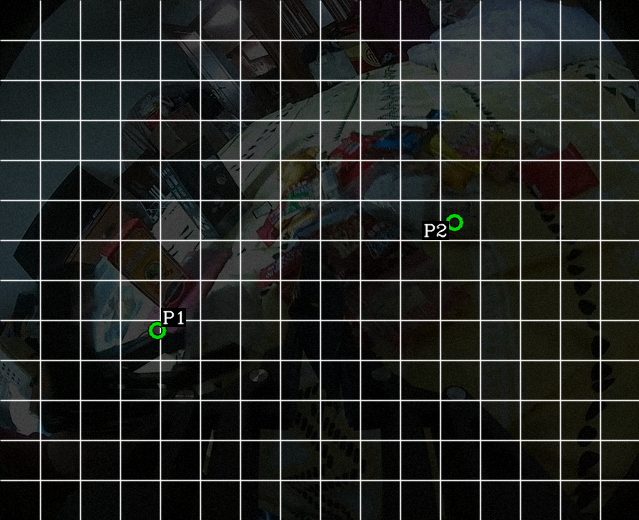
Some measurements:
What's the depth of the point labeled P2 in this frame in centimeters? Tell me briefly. Maybe 19.6 centimeters.
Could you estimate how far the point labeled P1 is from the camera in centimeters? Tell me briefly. Roughly 32.1 centimeters from the viewpoint.
